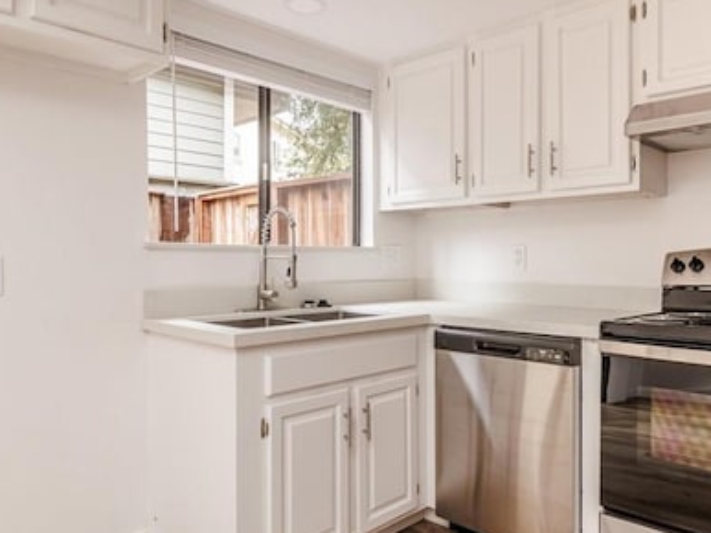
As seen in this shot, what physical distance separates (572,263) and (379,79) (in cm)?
143

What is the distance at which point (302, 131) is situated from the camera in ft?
10.2

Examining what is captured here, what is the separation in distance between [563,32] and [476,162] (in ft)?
2.14

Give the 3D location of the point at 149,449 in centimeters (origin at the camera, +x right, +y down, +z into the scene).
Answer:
(-78, 71, 237)

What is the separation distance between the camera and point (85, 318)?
2.23 meters

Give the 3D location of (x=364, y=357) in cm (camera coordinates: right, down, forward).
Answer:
(4, 34, 226)

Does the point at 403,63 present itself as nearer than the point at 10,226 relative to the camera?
No

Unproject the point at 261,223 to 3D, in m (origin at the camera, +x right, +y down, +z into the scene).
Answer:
(-0.43, -0.20, 2.86)

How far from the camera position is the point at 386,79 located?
316 centimetres

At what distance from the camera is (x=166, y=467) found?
7.43 feet

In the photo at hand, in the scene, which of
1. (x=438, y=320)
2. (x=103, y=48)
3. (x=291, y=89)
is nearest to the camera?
(x=103, y=48)

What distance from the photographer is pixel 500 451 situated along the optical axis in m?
2.23

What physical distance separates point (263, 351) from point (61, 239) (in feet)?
2.76

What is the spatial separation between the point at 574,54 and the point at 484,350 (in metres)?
1.25

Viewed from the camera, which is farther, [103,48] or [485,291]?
[485,291]

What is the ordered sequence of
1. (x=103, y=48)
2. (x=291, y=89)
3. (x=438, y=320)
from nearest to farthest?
(x=103, y=48) < (x=438, y=320) < (x=291, y=89)

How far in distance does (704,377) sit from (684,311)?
588 mm

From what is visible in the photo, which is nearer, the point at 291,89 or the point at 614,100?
the point at 614,100

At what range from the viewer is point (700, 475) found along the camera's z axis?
66.8 inches

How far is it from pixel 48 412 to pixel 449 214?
209cm

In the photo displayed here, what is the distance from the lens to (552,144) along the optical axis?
8.02ft

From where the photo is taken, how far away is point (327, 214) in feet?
10.6

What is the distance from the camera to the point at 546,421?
210cm
